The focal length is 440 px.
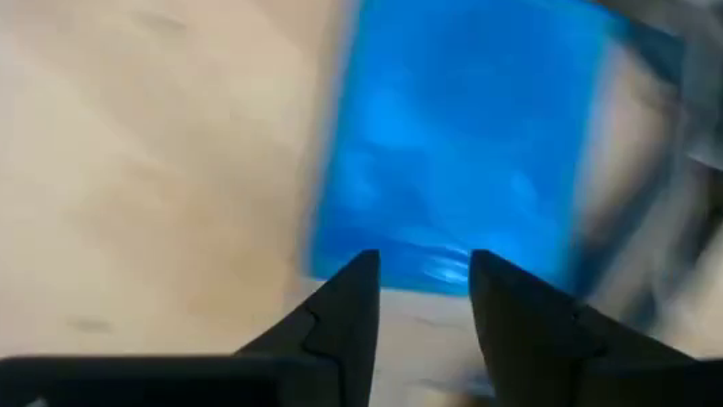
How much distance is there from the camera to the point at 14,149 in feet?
0.71

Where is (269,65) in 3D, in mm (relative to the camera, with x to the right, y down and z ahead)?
(-49, -74, 235)

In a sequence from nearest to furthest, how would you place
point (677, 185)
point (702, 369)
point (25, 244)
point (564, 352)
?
point (702, 369) < point (564, 352) < point (25, 244) < point (677, 185)

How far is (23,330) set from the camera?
0.708ft

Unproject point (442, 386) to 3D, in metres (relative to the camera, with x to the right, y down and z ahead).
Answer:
(0.047, 0.104, 0.252)

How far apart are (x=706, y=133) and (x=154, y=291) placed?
1.118 ft

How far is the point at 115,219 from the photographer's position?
22.2 cm

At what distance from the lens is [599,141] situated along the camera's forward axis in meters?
0.27

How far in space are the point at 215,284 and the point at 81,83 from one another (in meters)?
0.12

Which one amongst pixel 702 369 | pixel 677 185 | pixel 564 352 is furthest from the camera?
pixel 677 185

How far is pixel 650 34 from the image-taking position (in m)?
0.26

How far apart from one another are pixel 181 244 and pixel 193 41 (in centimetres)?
10.4

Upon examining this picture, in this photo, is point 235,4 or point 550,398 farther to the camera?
point 235,4

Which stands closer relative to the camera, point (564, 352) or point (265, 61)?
point (564, 352)

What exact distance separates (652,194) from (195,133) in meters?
0.27

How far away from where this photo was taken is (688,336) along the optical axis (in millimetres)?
260

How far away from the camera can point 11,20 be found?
0.21 meters

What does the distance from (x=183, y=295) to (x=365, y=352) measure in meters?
0.17

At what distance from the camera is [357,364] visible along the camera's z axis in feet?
0.23

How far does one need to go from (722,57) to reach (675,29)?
0.123 ft

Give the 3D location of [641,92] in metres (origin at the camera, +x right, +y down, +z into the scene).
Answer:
(0.180, -0.071, 0.271)

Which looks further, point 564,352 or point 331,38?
point 331,38

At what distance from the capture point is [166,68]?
227mm
